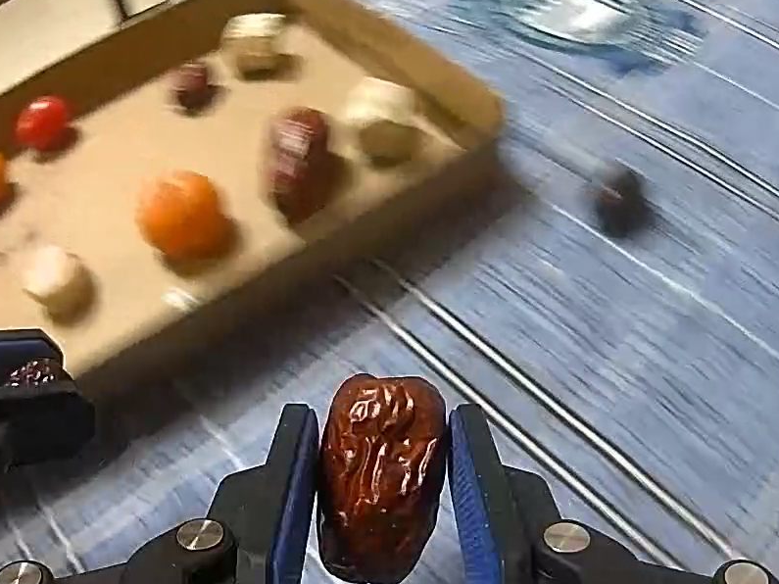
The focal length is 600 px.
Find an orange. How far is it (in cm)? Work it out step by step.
Location: (181, 219)
Edges: (166, 175), (195, 257)
Span in pixels = √((195 − 166)² + (257 − 175)²) = 87 px
True span ≈ 3.4 cm
Distance from the camera = focal length × true span / span in pixels = 600 × 3.4 / 87 = 23.4 cm
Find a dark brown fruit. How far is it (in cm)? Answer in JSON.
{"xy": [382, 445], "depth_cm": 10.9}
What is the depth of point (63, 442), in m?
0.130
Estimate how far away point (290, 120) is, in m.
0.241
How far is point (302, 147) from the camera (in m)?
0.233
